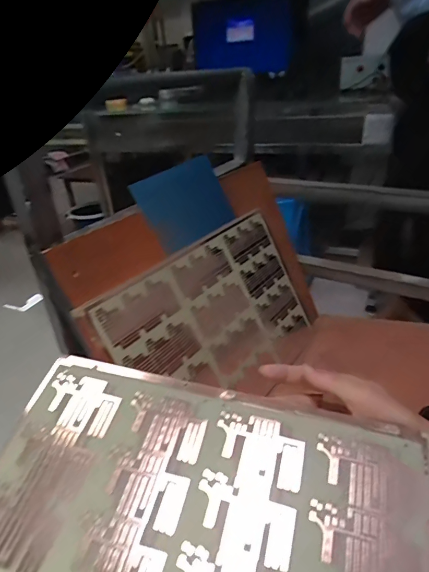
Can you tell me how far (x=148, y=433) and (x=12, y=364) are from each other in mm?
2401

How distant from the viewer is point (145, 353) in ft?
1.98

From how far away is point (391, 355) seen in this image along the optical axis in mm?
918

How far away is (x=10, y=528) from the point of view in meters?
0.28

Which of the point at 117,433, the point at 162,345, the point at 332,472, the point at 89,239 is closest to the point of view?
the point at 332,472

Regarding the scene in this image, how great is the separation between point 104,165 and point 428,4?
130.9 cm

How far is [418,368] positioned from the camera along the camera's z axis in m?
0.90

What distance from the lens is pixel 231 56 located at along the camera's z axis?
162.2cm

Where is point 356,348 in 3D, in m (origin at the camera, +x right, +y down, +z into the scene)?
(0.354, 0.155, 0.940)

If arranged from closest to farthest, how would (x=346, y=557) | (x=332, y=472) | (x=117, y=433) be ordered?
1. (x=346, y=557)
2. (x=332, y=472)
3. (x=117, y=433)

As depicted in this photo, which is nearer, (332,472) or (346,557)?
(346,557)

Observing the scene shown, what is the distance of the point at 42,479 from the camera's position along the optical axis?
0.30 m

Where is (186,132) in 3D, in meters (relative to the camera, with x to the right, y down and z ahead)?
(-0.113, -0.611, 1.537)

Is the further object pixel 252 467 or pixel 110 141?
pixel 110 141

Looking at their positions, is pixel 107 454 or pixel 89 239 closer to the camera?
pixel 107 454

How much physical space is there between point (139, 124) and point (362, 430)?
153.8cm

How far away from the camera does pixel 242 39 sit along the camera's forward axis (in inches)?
61.89

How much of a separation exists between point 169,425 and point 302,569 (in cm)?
14.2

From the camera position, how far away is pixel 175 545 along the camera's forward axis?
0.866ft

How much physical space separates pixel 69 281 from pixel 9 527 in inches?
13.04

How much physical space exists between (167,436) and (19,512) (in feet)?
0.40

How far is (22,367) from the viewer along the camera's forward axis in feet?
7.79

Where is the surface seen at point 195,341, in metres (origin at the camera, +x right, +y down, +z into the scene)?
(-0.034, 0.100, 0.687)
